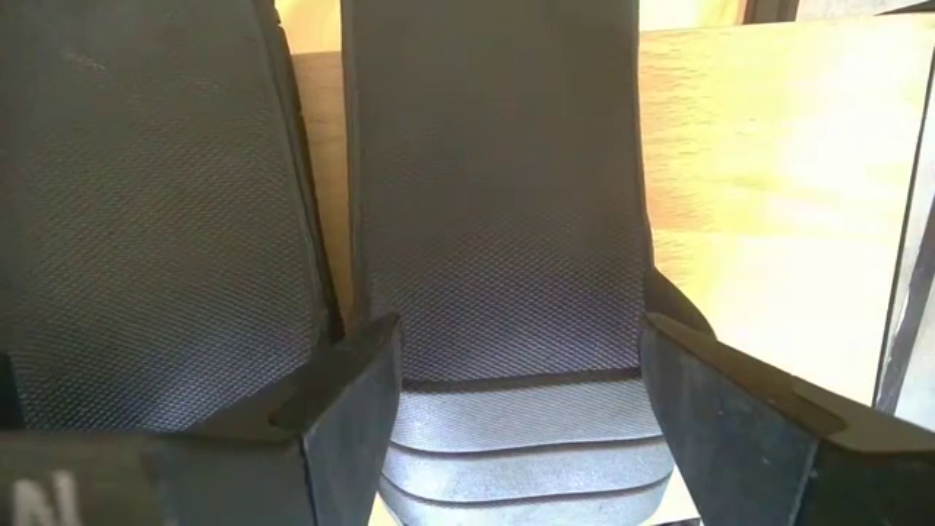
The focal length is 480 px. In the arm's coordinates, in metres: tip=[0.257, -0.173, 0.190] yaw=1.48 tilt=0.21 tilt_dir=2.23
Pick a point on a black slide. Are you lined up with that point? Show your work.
Black slide: at (504, 249)
Going straight down, the gripper lands at: (503, 324)
Error right in the image ≈ 0.001 m
Error up in the image ≈ 0.018 m
Image right, in the arm's axes = (cos(yaw), sin(yaw)) = (cos(1.48), sin(1.48)) = (0.091, 0.996)
Image up, in the arm's axes = (-sin(yaw), cos(yaw)) = (-0.996, 0.091)
Move = error right × image right + error up × image up = 0.001 × (0.091, 0.996) + 0.018 × (-0.996, 0.091) = (-0.018, 0.003) m
Target = tip + move = (0.257, -0.173) + (-0.018, 0.003) = (0.239, -0.170) m
Length of the move = √((-0.018)² + 0.003²) = 0.018 m
Lined up (within 0.02 m)? 0.018 < 0.02, so yes
